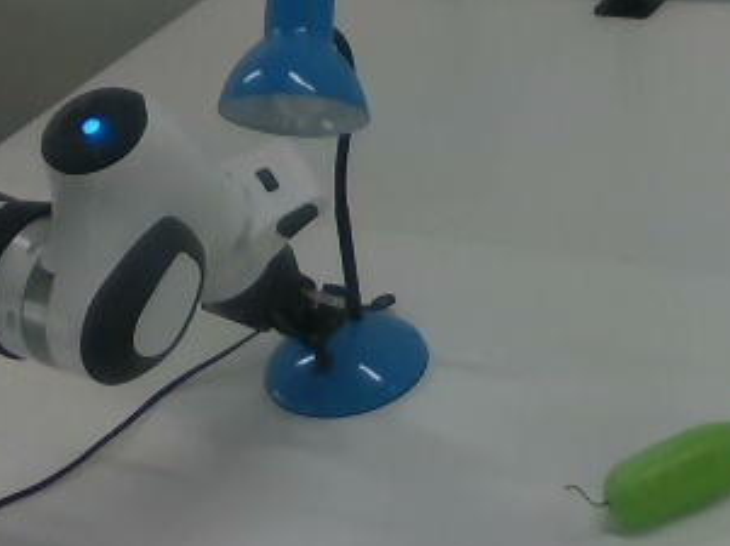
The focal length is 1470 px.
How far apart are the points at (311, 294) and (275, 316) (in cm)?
3.3
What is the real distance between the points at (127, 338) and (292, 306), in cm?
22.2
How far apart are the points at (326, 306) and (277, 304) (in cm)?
4.9
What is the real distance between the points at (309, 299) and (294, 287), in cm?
1.9
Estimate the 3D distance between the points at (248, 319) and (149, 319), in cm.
17.0
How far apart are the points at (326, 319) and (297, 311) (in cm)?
2.3
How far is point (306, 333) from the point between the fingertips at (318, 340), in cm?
5.2
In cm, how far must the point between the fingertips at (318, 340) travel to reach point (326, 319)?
9.6
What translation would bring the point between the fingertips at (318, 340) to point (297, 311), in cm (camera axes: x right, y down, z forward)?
-0.8, -2.4, -9.4
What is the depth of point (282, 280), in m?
1.071
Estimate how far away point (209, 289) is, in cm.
101.8
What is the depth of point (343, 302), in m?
1.114
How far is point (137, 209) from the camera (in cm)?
90.5
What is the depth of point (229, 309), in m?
1.066
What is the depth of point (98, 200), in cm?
89.1
